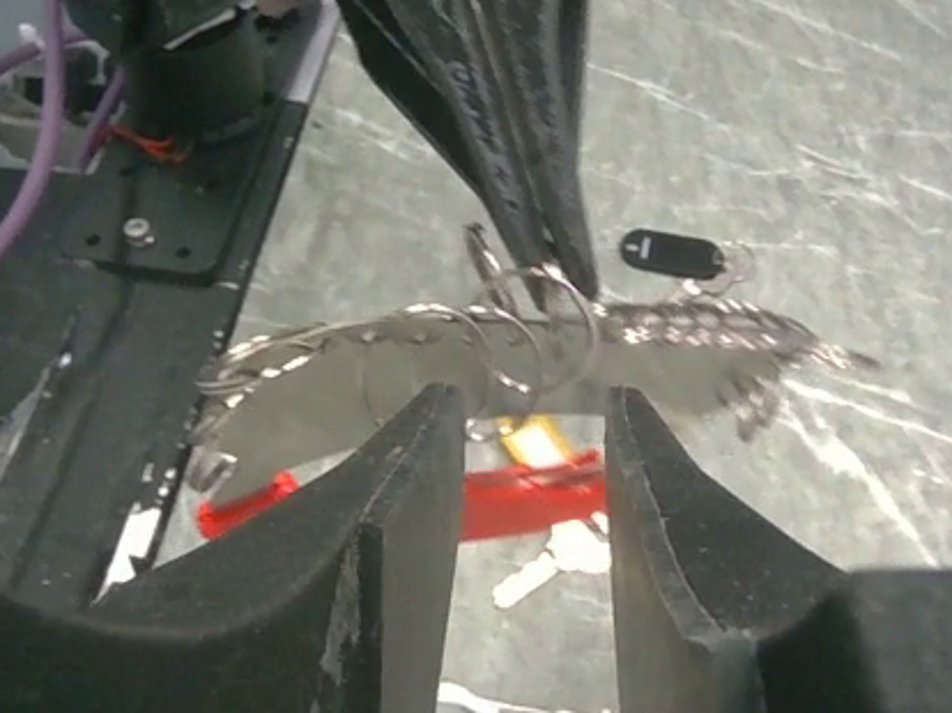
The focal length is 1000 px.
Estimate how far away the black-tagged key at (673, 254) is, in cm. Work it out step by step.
True size ≈ 5.1 cm
Edge pixels: (619, 245), (725, 264)
Size in the image = √((725 − 619)² + (264 − 245)²) = 108 px
Distance from the camera = focal length × true size / size in the image = 1000 × 5.1 / 108 = 47.2 cm
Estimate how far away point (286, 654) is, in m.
0.06
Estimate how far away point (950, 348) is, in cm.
45.6
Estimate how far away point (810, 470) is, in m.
0.41
